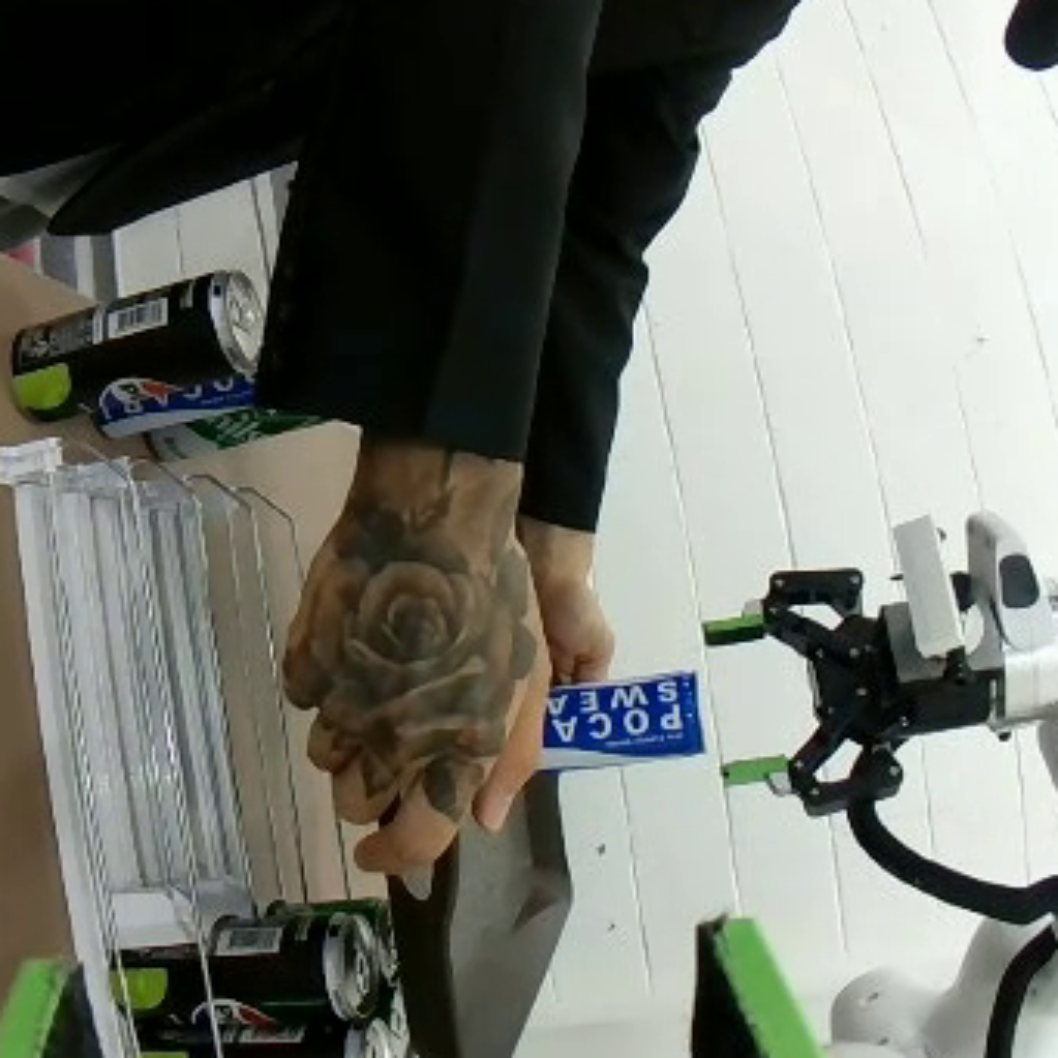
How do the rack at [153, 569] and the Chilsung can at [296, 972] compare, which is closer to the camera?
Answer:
Of the rack at [153, 569] and the Chilsung can at [296, 972], the camera is closer to the Chilsung can.
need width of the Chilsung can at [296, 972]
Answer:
Measured across, the Chilsung can at [296, 972] comes to 55 millimetres.
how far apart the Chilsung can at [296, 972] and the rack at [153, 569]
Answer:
The segment joining the Chilsung can at [296, 972] and the rack at [153, 569] has a length of 285 millimetres.
